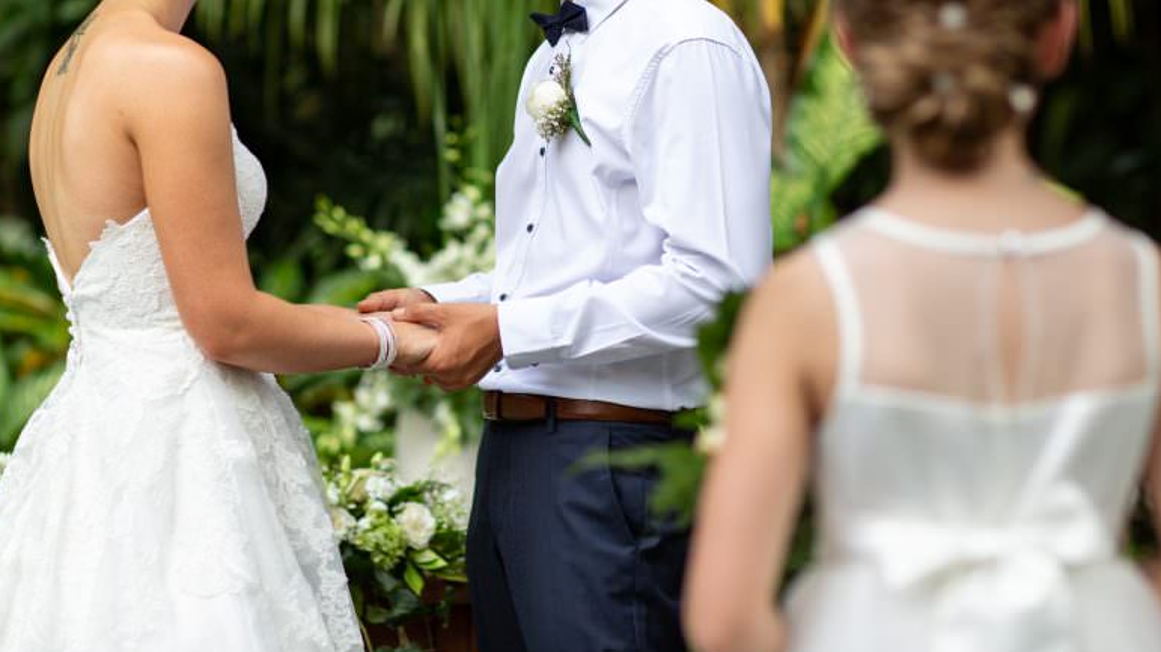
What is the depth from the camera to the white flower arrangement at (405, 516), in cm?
347.9
